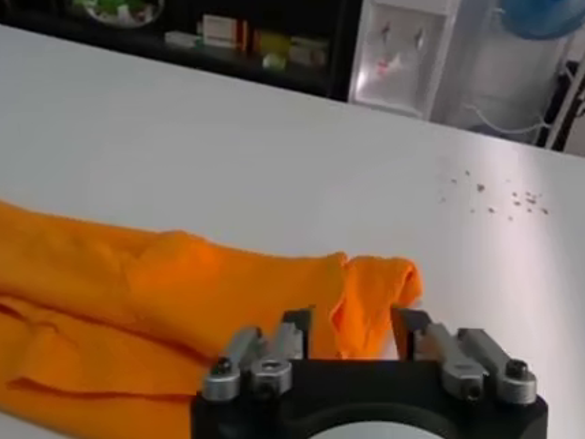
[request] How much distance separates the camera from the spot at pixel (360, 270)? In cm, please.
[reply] 32.3 cm.
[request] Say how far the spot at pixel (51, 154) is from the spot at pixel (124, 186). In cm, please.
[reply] 9.4 cm.
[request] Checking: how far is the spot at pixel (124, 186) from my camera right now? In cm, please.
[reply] 42.2 cm.
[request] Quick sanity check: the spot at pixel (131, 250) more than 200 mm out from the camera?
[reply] Yes.
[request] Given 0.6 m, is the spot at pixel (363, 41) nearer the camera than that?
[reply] No.
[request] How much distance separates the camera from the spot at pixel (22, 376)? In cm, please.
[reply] 25.8 cm.
